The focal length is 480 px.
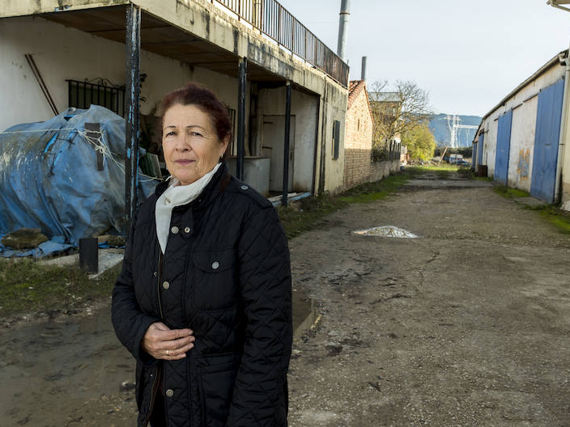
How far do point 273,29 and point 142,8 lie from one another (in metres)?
4.40

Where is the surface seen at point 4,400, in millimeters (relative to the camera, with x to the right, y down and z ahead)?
(-1638, 1095, 2738)

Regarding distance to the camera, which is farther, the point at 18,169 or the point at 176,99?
the point at 18,169

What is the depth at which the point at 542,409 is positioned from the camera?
2.91m

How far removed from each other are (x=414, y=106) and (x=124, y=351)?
31.9 metres

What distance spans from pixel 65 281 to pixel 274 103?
979 centimetres

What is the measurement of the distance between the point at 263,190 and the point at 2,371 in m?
9.32

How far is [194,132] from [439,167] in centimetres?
4761

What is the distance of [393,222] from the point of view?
34.7 feet

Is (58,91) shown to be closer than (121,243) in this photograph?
No

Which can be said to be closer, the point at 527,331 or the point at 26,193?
the point at 527,331

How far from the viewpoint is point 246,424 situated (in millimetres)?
1505

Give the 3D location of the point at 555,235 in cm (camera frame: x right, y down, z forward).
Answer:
(500, 41, 923)

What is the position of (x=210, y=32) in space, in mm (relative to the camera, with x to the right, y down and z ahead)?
(-1123, -2708, 7173)

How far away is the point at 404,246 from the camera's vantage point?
7.98 metres

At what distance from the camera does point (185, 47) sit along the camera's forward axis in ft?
27.4

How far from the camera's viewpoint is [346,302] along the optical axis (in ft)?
16.2

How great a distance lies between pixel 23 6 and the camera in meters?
5.87

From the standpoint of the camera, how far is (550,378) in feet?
10.9

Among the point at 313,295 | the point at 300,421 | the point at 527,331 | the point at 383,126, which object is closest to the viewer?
the point at 300,421

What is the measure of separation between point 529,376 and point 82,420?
112 inches

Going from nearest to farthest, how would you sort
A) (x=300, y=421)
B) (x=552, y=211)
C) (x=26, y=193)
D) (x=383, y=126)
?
(x=300, y=421) → (x=26, y=193) → (x=552, y=211) → (x=383, y=126)

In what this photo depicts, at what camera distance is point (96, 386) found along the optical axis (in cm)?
298
